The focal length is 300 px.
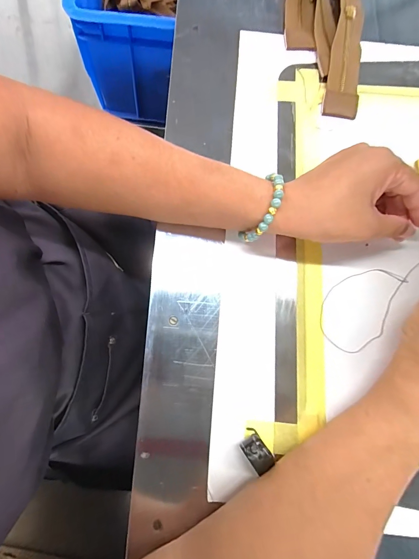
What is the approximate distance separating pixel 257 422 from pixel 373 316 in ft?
0.461

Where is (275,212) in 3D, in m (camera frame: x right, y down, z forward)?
(0.047, -0.051, 0.241)

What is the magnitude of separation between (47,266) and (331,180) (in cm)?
27.6

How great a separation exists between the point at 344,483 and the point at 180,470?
0.145 m

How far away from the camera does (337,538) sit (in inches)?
7.69

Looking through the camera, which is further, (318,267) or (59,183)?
(318,267)

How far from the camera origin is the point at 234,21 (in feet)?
1.094

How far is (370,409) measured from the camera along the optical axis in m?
0.235

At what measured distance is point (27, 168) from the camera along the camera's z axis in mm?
219

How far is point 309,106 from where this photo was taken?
328 mm

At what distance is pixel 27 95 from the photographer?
20.3 centimetres

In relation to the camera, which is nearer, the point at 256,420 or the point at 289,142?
the point at 256,420

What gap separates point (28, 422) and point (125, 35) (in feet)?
1.639

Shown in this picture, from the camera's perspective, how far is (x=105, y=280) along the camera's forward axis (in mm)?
339

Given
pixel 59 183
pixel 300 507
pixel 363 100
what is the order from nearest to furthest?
pixel 300 507 < pixel 59 183 < pixel 363 100

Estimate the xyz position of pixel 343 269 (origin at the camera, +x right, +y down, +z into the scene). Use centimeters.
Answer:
(12.0, -1.0, 30.2)

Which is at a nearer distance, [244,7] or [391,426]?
[391,426]

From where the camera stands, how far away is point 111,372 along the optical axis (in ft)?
1.191

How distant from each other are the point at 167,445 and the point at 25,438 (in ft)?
0.509

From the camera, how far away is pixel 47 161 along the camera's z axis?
0.704 feet

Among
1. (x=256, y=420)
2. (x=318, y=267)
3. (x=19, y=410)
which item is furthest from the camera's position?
(x=318, y=267)

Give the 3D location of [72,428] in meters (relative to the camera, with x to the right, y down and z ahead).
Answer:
(-0.159, 0.170, 0.329)

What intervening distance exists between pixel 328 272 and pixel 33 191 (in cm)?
27.3
